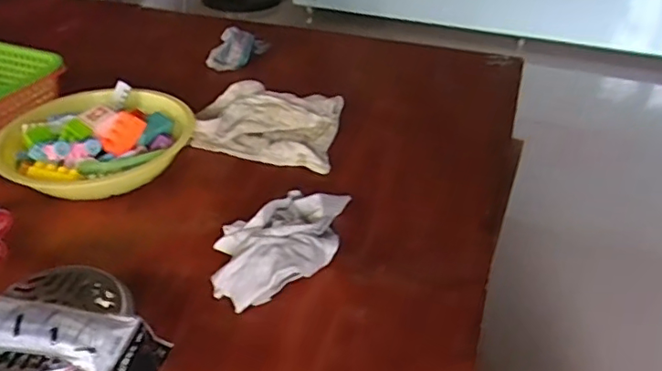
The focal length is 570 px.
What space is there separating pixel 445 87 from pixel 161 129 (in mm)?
570

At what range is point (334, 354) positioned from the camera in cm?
55.1

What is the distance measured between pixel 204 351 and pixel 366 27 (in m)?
1.975

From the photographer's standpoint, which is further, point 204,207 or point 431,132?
point 431,132

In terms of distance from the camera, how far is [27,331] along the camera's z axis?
0.491 meters

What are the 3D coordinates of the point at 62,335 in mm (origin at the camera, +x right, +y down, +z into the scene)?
(-232, 130, 489)

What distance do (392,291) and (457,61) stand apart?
63.5 cm

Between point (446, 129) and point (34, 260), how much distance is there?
751 mm

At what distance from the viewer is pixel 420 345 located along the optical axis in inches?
21.83

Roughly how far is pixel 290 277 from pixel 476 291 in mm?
197

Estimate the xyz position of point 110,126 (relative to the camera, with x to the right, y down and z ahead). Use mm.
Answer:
(-294, -79, 753)

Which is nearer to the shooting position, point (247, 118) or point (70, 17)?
point (247, 118)

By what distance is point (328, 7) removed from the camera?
8.511 feet

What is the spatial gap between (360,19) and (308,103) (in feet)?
5.252

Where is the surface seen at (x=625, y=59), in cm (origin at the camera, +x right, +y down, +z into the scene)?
(118.8, -50.7, 227.6)

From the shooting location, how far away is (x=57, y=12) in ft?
4.494

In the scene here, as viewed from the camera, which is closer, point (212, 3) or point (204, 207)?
point (204, 207)

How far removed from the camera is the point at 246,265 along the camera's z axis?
0.591m

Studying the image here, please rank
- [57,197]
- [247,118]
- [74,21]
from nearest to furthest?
[57,197], [247,118], [74,21]

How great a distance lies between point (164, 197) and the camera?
2.489 ft

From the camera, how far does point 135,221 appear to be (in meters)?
0.714

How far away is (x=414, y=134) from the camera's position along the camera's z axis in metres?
1.131

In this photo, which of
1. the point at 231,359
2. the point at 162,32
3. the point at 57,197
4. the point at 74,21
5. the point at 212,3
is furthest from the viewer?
the point at 212,3
